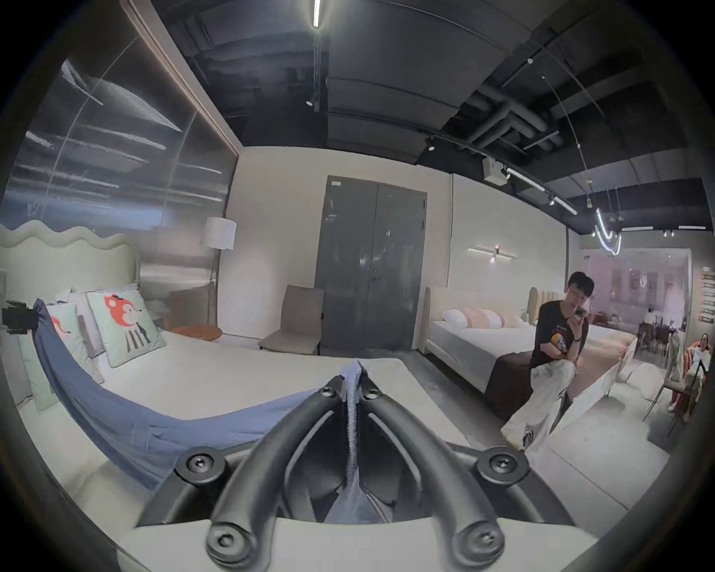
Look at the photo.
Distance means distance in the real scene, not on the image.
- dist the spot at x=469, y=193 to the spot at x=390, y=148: 1.45 metres.
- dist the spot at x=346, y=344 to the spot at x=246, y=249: 1.85 metres.
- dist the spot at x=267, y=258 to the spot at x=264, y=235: 0.31 metres.
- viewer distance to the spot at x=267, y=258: 2.57 metres.
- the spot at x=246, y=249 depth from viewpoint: 2.52 metres.
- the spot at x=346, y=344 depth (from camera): 2.81 metres.
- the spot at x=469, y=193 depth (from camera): 2.87 metres.
